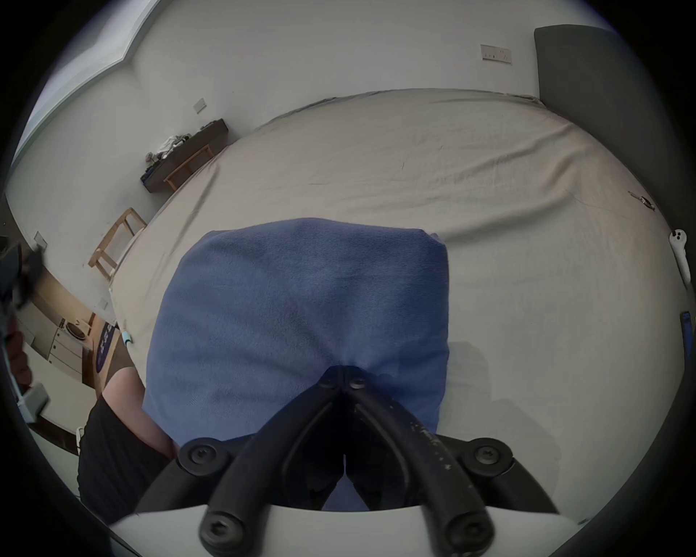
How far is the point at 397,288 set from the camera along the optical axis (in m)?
0.086

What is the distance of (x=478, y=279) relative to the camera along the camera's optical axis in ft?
0.435

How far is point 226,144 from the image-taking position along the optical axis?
142.2 cm

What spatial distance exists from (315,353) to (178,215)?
676mm

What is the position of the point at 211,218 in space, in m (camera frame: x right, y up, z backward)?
(-0.265, 0.118, -0.333)

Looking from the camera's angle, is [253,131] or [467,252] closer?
[467,252]

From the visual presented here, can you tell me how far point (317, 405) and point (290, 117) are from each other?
54.05 inches

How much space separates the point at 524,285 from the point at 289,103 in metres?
1.621

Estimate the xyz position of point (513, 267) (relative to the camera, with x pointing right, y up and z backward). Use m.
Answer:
(0.129, 0.009, -0.127)

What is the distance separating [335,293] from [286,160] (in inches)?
16.34

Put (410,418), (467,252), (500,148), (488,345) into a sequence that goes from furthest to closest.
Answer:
(500,148), (467,252), (488,345), (410,418)

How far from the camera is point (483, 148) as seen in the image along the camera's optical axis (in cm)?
23.5

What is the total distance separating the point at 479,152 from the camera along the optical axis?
0.229m

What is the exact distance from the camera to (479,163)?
21.2 cm

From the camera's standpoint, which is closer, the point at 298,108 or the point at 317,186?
the point at 317,186

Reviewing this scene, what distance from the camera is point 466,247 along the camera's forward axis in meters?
0.149

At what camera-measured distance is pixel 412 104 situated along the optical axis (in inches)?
19.26

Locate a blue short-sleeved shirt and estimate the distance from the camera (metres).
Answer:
(302, 320), 0.101 metres
